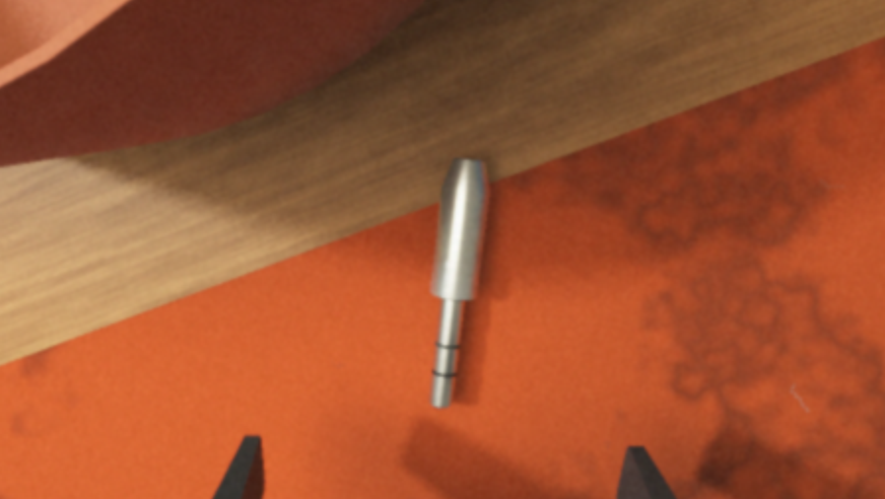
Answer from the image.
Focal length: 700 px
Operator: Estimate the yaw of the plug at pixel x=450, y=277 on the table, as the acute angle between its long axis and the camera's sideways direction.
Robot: ~84°.
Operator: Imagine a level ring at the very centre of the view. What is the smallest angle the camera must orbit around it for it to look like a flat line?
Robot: ~81°.
